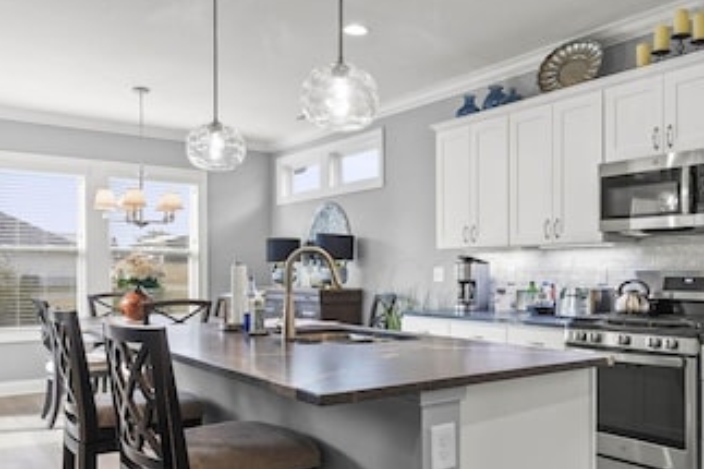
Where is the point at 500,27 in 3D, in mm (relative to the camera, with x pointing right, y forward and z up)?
(933, 4415, 1287)

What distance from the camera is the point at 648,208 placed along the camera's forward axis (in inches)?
144

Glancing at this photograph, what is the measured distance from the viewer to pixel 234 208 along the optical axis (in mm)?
8421

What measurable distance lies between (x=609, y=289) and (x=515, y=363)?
8.16 feet

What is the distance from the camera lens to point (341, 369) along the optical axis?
1992mm

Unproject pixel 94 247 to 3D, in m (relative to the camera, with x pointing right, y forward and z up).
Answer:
(-2.46, 7.61, -0.15)

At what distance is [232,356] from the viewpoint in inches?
94.4

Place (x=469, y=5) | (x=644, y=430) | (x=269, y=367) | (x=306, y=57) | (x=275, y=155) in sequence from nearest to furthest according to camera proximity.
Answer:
1. (x=269, y=367)
2. (x=644, y=430)
3. (x=469, y=5)
4. (x=306, y=57)
5. (x=275, y=155)

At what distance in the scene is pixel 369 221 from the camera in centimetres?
675

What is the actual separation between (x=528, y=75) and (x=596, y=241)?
1514 millimetres

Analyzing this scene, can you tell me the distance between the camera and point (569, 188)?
4.20 meters

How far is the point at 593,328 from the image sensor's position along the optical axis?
3.58m

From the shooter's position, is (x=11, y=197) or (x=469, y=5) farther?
(x=11, y=197)

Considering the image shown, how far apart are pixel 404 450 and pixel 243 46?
3722 mm

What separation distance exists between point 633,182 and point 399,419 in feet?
8.19

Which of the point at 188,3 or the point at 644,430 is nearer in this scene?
the point at 644,430

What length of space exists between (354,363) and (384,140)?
15.2ft

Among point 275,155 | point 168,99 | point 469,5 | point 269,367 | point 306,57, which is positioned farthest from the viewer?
point 275,155

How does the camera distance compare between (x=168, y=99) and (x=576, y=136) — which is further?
(x=168, y=99)

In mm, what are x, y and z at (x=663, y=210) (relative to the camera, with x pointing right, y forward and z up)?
(1652, 3567, 133)

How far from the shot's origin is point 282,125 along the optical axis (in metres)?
7.48

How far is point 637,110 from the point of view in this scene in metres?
3.77

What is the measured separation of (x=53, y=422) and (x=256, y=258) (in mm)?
3482
